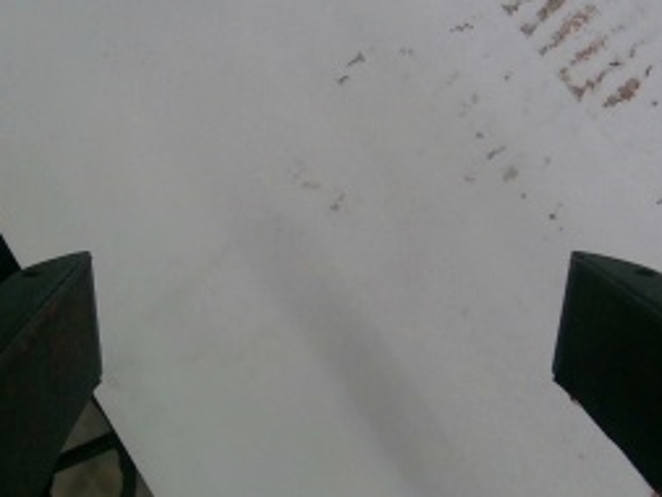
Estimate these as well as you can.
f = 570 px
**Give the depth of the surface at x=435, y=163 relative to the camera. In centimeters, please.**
22.6

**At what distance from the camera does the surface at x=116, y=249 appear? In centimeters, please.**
22.3

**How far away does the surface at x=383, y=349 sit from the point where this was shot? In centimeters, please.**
21.7

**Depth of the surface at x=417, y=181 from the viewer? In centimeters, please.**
22.5

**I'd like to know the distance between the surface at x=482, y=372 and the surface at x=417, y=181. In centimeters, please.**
7.6

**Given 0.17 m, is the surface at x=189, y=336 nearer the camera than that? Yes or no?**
no

